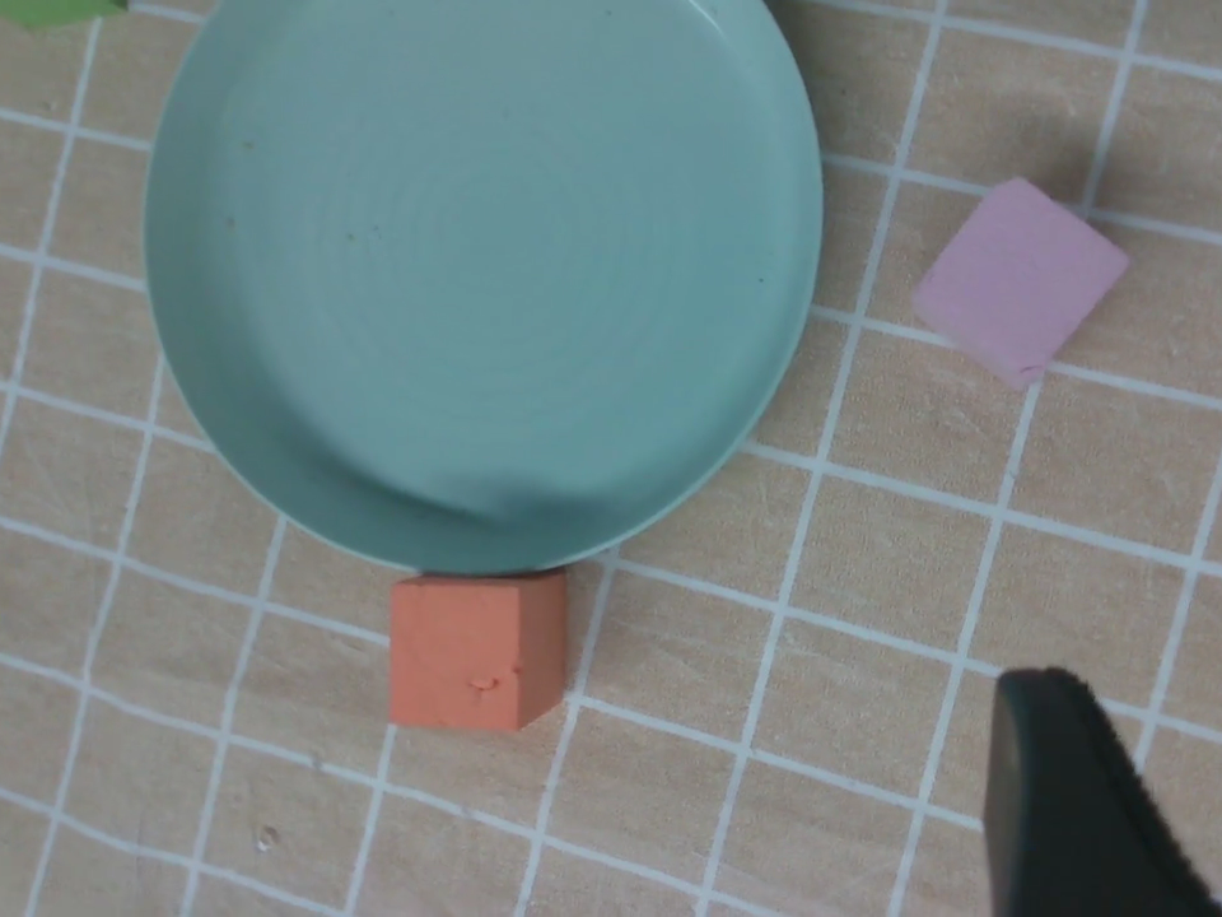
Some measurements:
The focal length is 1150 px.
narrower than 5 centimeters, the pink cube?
Yes.

